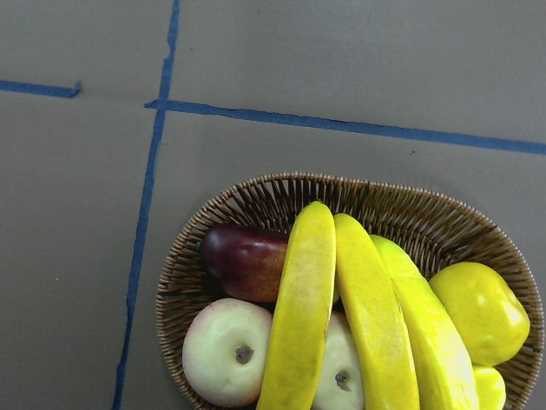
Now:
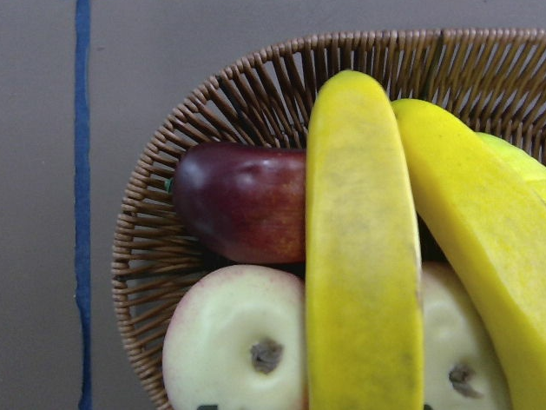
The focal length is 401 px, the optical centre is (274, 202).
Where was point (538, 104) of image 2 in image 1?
[428, 226]
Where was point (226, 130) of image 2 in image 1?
[238, 213]
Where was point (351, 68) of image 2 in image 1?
[316, 193]
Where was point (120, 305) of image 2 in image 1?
[159, 310]
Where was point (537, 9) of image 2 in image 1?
[442, 164]
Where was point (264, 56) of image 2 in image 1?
[265, 179]
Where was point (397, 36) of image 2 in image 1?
[342, 180]
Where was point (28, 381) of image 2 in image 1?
[86, 348]
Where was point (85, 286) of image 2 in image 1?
[133, 292]
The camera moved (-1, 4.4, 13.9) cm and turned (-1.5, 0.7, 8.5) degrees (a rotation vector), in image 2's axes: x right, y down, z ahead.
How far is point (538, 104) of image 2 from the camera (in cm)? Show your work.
Match in image 1: (428, 226)
Lens distortion: small
Corrected for the turn = (428, 226) rotated by (1.5, -0.7, -8.5) degrees = (423, 193)
Shift in x = 423 - 538 = -115 px
Pixels from centre = 423 - 274 = 149 px
Depth = (focal length * move right - pixels from centre * move ahead) / shift = (401 * (-1) - 149 * 13.9) / (-115) = (-401 - 2071.1) / (-115) = -2472.1 / (-115) = 21.5 cm
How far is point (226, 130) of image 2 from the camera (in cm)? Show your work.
Match in image 1: (238, 213)
Lens distortion: small
Corrected for the turn = (238, 213) rotated by (1.5, -0.7, -8.5) degrees = (234, 208)
Shift in y = 208 - 130 = 78 px
Pixels from centre = 208 - 202 = 6 px
Depth = (focal length * move down - pixels from centre * move ahead) / shift = (401 * 4.4 - 6 * 13.9) / 78 = (1764.4 - 83.4) / 78 = 1681 / 78 = 21.6 cm
